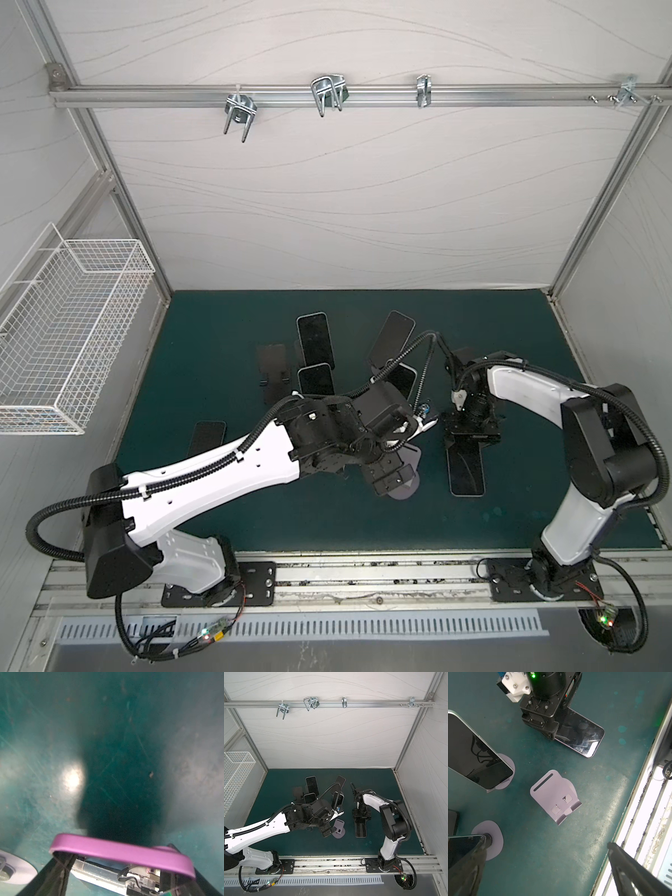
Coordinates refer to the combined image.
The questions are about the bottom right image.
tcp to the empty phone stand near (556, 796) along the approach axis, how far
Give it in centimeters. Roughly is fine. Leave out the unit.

12

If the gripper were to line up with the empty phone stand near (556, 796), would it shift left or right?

right

